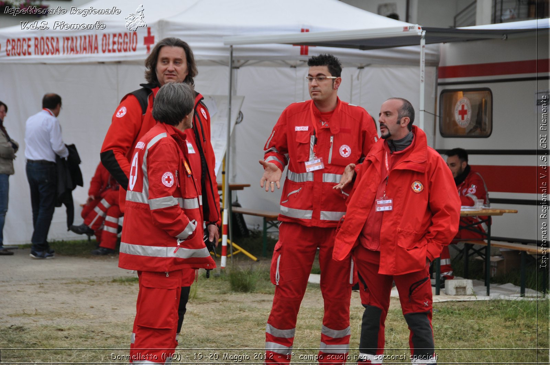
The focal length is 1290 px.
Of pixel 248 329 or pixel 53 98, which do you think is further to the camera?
pixel 53 98

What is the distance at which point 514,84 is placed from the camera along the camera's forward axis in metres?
17.8

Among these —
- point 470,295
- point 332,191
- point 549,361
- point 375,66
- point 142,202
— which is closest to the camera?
point 142,202

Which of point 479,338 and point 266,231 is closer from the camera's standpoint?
point 479,338

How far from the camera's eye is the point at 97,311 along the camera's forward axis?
12734 mm

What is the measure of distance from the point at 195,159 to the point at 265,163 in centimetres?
109

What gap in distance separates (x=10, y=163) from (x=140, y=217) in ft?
39.9

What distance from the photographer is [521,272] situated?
15172 mm

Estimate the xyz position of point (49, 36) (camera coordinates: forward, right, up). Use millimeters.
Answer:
(17281, -3033, 1963)

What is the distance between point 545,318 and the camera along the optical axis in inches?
506

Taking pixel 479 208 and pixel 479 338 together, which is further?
pixel 479 208

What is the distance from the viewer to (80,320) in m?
11.9

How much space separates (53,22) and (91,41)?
1.42 meters

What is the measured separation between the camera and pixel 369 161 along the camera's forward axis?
835cm

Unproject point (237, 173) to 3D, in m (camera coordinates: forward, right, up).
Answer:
(24.31, -0.71, 0.17)

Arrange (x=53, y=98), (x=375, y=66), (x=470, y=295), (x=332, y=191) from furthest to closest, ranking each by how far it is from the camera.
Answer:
1. (x=375, y=66)
2. (x=53, y=98)
3. (x=470, y=295)
4. (x=332, y=191)

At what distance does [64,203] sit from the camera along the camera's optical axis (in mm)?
19578

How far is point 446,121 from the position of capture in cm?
1934

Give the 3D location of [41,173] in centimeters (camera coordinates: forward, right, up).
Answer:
(1841, -335, 13)

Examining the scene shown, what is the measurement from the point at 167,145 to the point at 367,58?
10.8 m

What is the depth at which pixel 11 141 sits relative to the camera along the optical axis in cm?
1891

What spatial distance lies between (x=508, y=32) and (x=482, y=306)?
4520mm

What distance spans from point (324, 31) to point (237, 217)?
24.6ft
